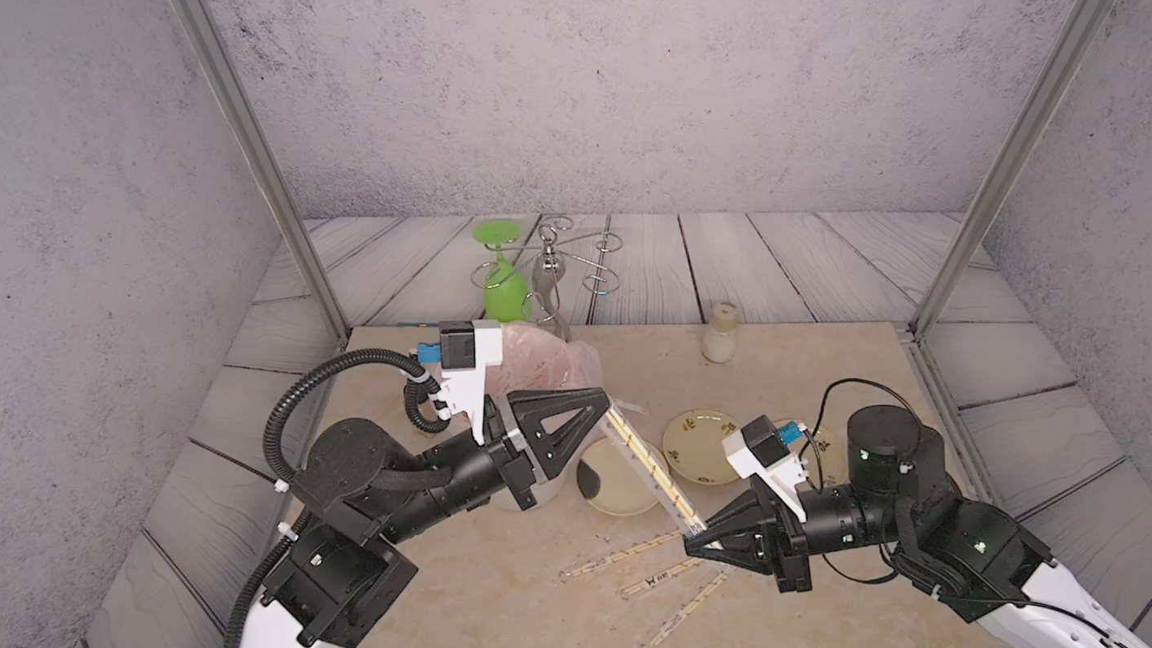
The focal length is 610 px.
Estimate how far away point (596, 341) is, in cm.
123.4
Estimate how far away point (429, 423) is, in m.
0.485
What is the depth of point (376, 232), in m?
1.103
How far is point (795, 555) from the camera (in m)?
0.538
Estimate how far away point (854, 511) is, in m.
0.529
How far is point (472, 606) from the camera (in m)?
0.879
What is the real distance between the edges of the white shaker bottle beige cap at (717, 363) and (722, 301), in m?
0.131
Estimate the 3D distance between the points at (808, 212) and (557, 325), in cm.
48.8
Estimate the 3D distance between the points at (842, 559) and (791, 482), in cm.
46.9
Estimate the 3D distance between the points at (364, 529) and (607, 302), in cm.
85.3
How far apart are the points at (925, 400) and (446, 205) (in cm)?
93.0
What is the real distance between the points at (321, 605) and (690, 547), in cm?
30.8
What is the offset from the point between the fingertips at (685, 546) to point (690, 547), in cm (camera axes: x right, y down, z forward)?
0.4, -0.1, -0.5
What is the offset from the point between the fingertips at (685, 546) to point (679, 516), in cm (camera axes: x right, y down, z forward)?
-0.7, -3.1, -1.1
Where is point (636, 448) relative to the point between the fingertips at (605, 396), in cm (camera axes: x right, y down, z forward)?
2.7, 4.5, 1.6
